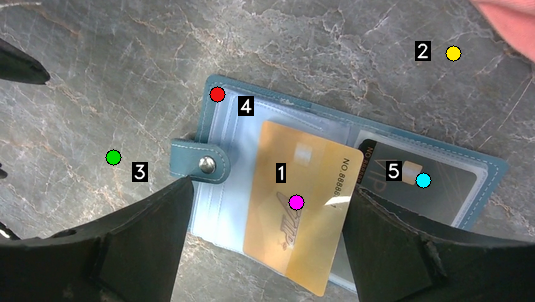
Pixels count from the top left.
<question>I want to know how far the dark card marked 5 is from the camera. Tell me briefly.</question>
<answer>The camera is 140 millimetres from the dark card marked 5.</answer>
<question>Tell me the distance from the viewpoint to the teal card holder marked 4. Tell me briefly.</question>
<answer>I'd estimate 152 millimetres.</answer>
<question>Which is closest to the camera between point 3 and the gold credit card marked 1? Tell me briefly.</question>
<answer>The nearer one is the gold credit card marked 1.</answer>
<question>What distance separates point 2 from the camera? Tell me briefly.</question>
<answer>It's about 127 millimetres away.</answer>
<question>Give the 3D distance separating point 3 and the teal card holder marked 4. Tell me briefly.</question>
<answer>It comes to 87 millimetres.</answer>
